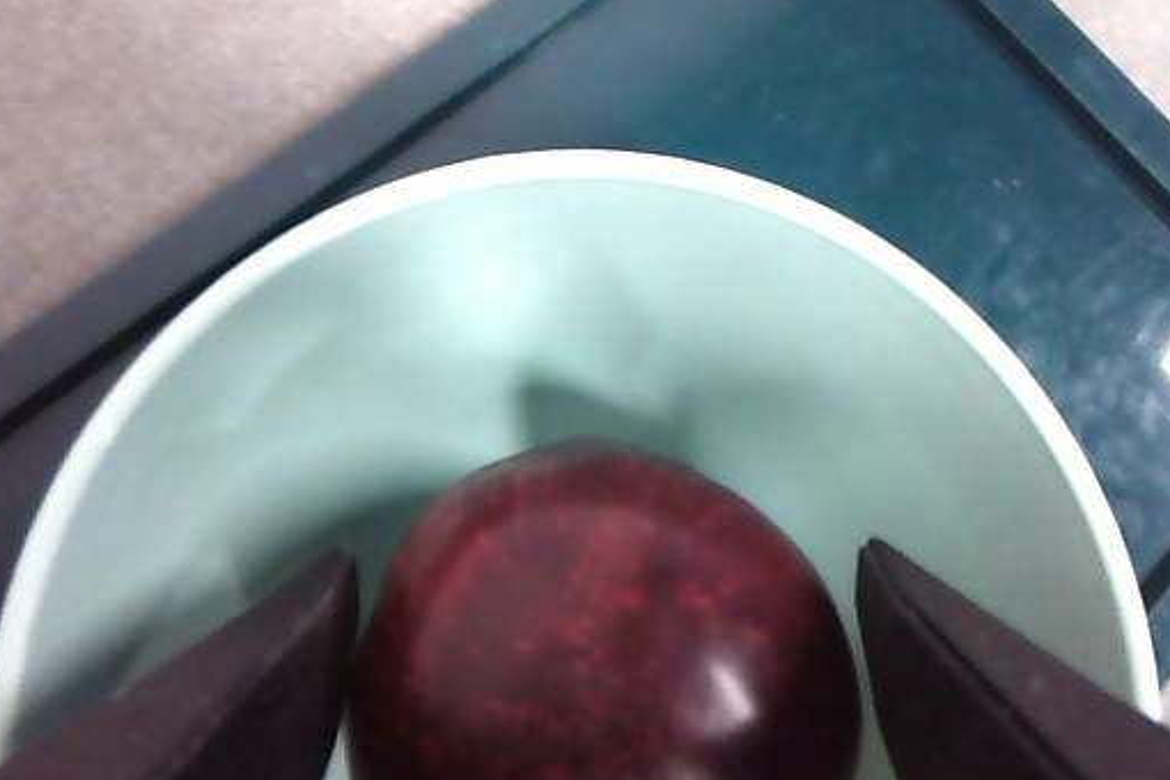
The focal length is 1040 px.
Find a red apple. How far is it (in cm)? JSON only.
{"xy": [602, 680], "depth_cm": 9.7}
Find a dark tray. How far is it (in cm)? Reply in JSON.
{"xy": [794, 14], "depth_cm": 19.7}
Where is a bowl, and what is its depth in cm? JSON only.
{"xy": [485, 310], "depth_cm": 14.3}
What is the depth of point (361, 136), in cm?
17.5
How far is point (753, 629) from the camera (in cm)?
10.2
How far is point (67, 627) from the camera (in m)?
0.11
